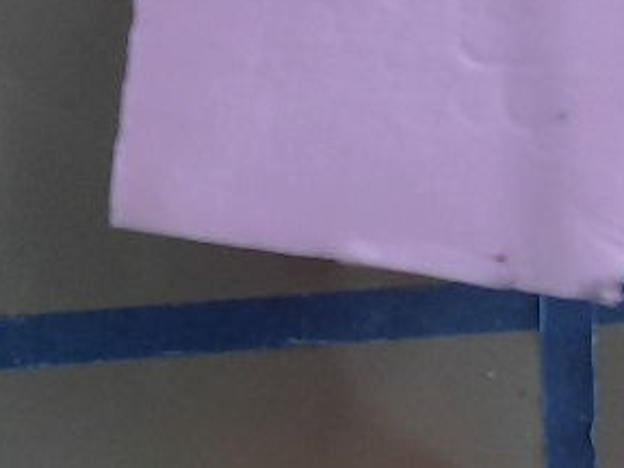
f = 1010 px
> In the actual world, pixel (388, 226) is how far from pixel (525, 44)?
[A] 2.6 centimeters [B] 5.7 centimeters
A
> What's the depth of pixel (263, 157) in this frame?
[A] 6.9 centimeters [B] 11.6 centimeters
B
> From where the camera is, is pixel (388, 226) the more distant one compared to pixel (96, 115)?
[A] No [B] Yes
A
> Compute the depth of pixel (224, 79) in camera coordinates.
[A] 5.2 centimeters [B] 11.4 centimeters
B
> Range to pixel (401, 462)?
[A] 4.0 centimeters [B] 18.5 centimeters [C] 1.9 centimeters [D] 8.6 centimeters
B
> how far away is pixel (525, 44) from the camera in this shot
[A] 6.7 centimeters [B] 11.5 centimeters
B
